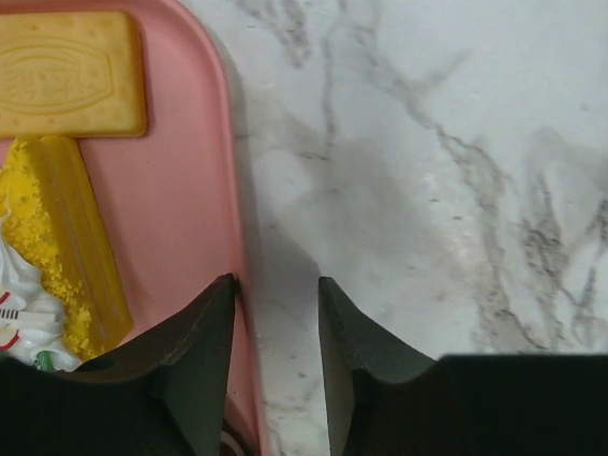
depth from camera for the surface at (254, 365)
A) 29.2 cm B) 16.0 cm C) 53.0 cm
B
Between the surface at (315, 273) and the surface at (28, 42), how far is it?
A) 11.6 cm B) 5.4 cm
A
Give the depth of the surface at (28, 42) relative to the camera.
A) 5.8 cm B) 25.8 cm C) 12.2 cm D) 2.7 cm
C
